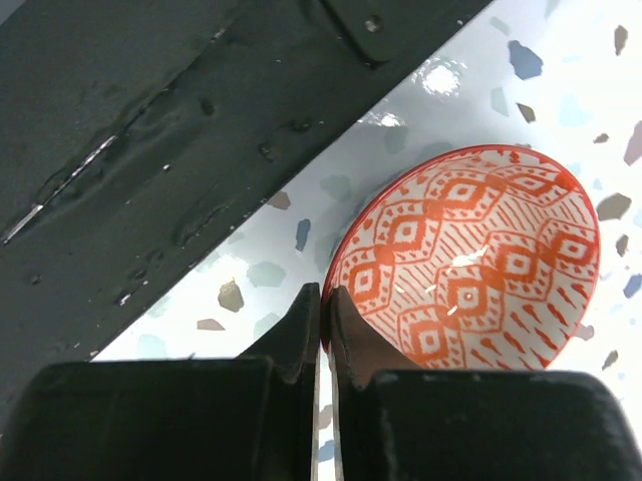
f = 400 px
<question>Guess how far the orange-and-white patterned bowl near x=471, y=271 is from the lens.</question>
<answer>Around 7.3 inches.</answer>
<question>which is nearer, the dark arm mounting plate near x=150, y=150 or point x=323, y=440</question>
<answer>The dark arm mounting plate near x=150, y=150 sits closer.</answer>
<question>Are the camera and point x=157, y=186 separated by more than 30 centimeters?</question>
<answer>no</answer>
